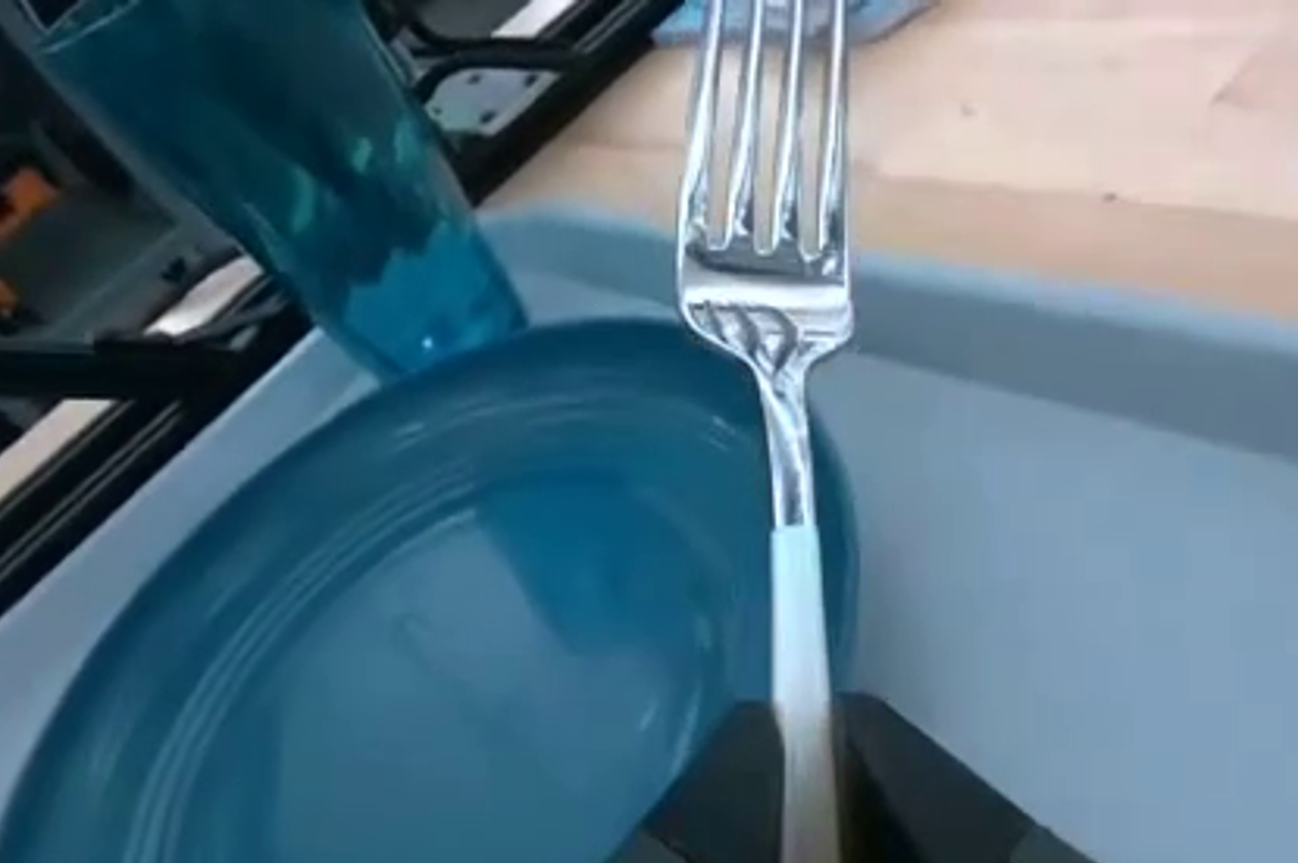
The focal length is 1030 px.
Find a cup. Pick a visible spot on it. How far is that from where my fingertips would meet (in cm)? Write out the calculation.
Where the fingertips would meet: at (787, 744), depth ≈ 10.9 cm
Cup: at (251, 89), depth ≈ 29.4 cm
Ahead = object depth − fingertip depth = 29.4 − 10.9 = 18.5 cm
Right of the fingertips ≈ -13.7 cm
Down from the fingertips ≈ -15.8 cm
Distance = √(ahead² + right² + down²) = √(18.5² + (-13.7)² + (-15.8)²) = 27.9 cm
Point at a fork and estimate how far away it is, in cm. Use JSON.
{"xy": [764, 279], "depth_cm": 14.5}
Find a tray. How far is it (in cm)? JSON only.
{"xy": [1271, 561], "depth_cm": 20.7}
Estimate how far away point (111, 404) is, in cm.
48.5
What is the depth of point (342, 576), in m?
0.320
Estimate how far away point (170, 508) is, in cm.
40.6
